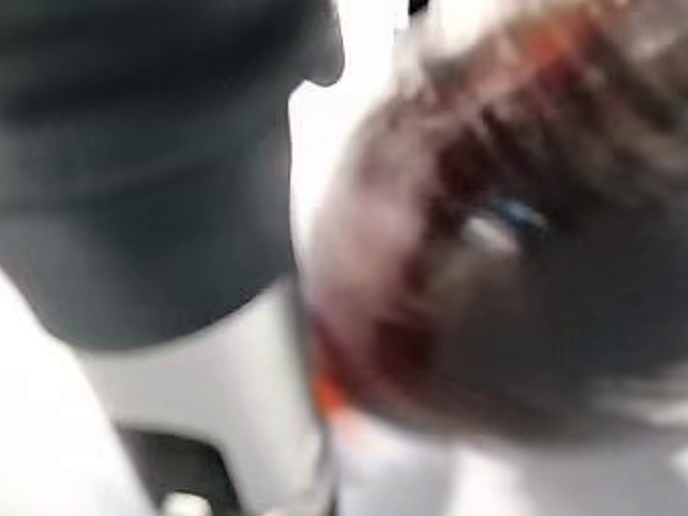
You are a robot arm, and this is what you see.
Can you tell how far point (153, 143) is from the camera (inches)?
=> 2.4 inches
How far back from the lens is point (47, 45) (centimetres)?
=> 4.7 centimetres
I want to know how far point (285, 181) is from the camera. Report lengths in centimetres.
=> 7.2 centimetres
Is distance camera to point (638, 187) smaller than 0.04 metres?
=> No
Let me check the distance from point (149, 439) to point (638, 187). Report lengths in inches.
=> 2.7 inches
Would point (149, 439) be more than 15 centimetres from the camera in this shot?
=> No
